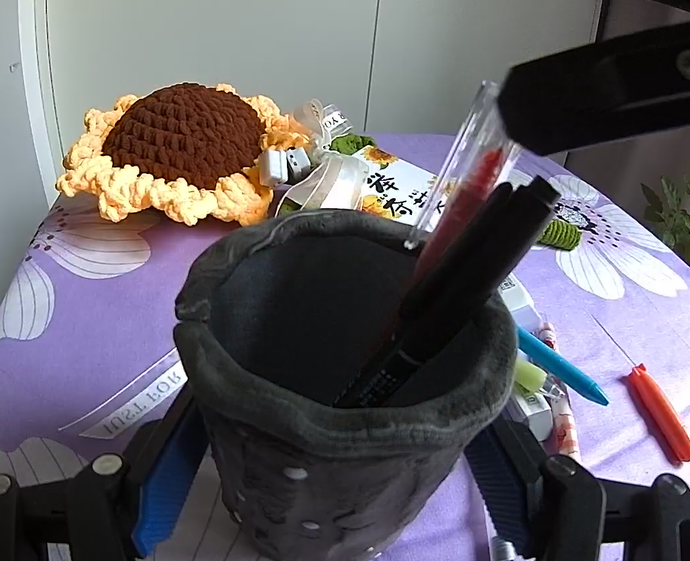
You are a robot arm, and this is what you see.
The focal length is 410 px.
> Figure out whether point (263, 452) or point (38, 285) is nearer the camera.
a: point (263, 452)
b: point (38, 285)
a
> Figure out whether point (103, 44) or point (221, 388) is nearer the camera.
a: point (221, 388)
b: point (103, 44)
a
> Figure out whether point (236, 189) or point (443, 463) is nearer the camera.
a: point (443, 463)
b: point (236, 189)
a
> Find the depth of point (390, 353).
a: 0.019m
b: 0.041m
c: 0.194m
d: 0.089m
d
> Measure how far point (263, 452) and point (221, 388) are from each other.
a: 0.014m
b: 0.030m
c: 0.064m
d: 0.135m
a
